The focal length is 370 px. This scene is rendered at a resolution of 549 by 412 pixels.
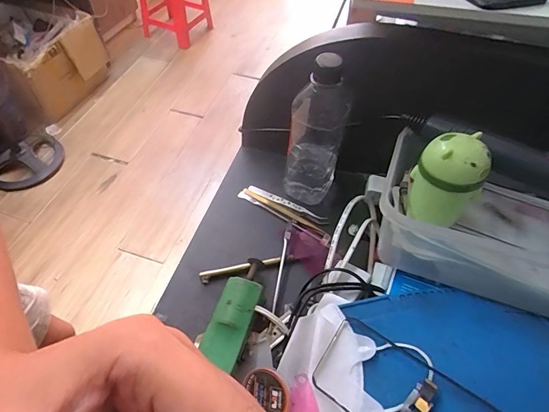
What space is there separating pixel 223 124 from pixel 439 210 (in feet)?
5.11

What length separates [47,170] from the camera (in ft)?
5.03

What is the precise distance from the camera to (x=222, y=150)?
1727mm

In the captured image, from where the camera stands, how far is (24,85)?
1542 mm

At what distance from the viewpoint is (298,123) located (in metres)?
0.41

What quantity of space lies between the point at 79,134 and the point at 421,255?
1798mm

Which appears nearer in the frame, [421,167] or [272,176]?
[421,167]

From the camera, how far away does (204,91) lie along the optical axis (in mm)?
2028

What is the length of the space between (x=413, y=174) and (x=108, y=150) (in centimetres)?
163.7

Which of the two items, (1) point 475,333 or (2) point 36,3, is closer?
(1) point 475,333

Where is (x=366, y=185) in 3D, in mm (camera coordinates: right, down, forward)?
(119, -27, 488)

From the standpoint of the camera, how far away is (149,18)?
2218 millimetres

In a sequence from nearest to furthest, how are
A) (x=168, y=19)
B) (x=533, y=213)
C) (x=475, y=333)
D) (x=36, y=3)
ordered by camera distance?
(x=475, y=333) → (x=533, y=213) → (x=36, y=3) → (x=168, y=19)

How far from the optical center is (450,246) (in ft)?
1.17

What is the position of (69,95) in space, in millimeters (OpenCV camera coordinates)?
(-995, -535, 1727)

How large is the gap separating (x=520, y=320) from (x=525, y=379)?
5.4 cm

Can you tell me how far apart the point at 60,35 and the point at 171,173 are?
31.76 inches

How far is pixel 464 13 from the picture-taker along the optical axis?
350 millimetres

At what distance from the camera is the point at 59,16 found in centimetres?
173.5

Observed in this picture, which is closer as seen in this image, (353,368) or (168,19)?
(353,368)

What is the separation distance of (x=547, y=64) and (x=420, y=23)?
0.12 metres

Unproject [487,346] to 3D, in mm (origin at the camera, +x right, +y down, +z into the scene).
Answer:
(181, 120, 328)

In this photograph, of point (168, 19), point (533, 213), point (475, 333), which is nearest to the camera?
point (475, 333)
